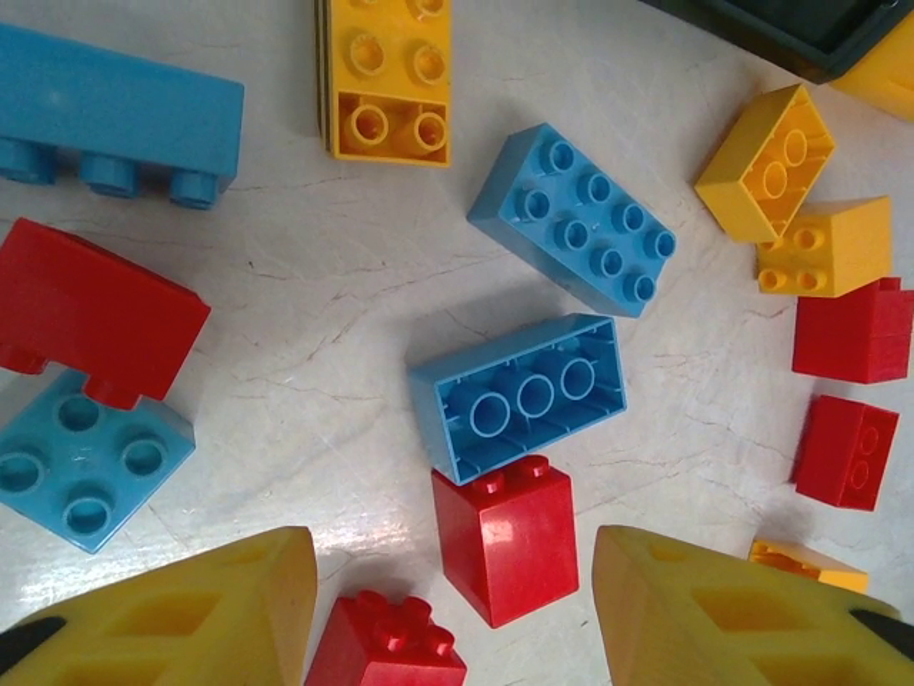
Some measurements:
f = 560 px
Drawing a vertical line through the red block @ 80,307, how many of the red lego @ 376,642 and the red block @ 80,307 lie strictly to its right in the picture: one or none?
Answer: One
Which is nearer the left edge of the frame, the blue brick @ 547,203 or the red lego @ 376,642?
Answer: The red lego
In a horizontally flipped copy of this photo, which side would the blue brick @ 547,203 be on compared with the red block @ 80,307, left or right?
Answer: Left
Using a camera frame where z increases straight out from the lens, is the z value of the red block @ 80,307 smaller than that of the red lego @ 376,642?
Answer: Yes
